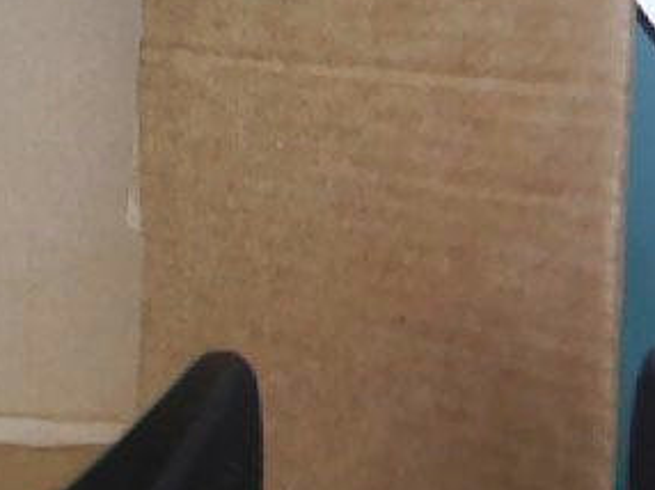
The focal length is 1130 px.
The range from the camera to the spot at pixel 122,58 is 27 centimetres.
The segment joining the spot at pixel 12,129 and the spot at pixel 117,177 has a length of 3 centimetres.
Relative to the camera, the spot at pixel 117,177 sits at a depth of 27 centimetres.
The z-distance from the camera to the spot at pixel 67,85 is 27 centimetres.
